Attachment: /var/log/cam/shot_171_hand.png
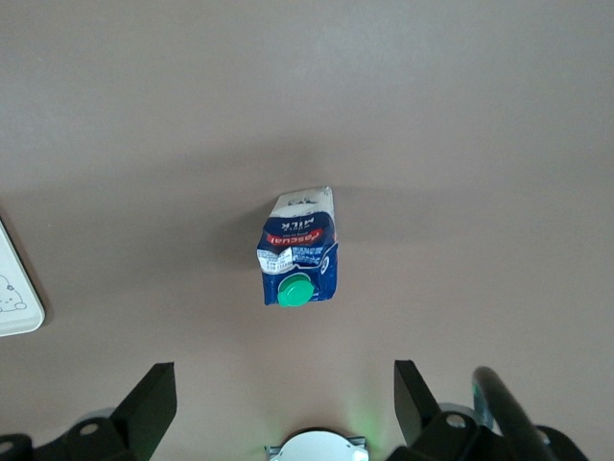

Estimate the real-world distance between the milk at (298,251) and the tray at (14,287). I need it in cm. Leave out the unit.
50.6
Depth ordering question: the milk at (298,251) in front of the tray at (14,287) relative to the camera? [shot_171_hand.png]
Yes.
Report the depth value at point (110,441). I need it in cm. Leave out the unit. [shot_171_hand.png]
10.0
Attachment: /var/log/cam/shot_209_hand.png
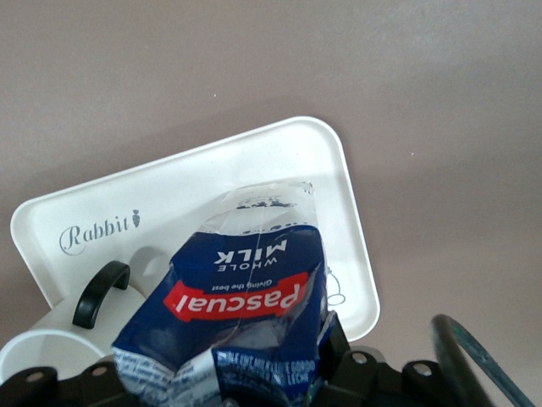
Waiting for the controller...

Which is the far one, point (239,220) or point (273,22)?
point (273,22)
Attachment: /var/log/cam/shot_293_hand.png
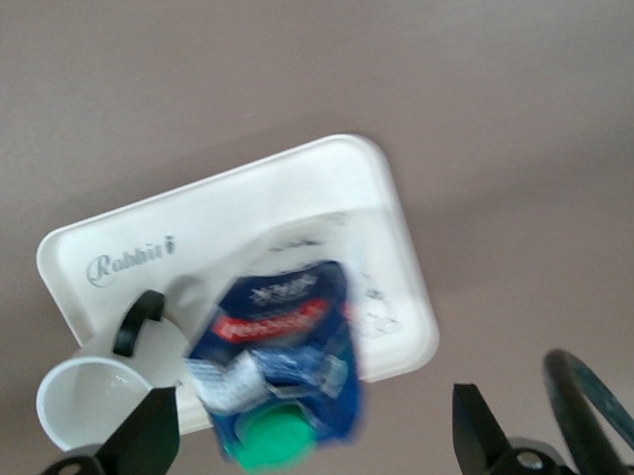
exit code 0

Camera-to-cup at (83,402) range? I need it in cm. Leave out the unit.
39.0
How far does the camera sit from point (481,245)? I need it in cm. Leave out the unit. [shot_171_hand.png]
54.9
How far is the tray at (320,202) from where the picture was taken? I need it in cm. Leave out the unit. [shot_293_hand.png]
38.0
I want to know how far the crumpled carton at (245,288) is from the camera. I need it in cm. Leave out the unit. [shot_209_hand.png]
12.8
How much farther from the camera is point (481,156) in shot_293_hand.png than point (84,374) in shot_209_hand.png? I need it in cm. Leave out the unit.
26.3
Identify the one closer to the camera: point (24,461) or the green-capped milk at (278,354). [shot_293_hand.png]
green-capped milk at (278,354)
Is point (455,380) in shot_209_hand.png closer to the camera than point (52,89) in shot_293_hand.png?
Yes.
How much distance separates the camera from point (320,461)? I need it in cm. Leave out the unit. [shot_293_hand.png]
47.9
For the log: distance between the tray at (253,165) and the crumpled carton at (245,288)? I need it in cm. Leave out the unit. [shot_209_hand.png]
16.4
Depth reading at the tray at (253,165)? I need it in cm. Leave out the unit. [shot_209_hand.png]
27.8
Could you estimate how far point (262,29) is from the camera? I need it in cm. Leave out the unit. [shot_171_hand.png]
44.8
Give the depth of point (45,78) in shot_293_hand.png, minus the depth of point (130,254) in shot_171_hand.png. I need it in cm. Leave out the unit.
-18.5
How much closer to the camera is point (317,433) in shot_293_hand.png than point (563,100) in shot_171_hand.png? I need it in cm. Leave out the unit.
26.9
